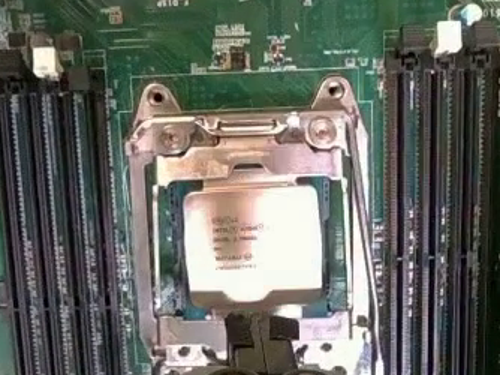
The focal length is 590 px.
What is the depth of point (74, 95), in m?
0.185
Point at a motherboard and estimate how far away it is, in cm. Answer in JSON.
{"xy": [389, 119], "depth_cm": 18.4}
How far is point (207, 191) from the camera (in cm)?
18.3
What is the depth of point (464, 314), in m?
0.192
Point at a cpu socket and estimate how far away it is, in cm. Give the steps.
Location: (250, 198)
Edges: (134, 245), (368, 234)
Span in pixels = sqrt((368 - 134)^2 + (245 - 234)^2) = 234 px
Actual span ≈ 7.6 cm
Distance from the camera = focal length * actual span / span in pixels = 590 * 7.6 / 234 = 19.2 cm
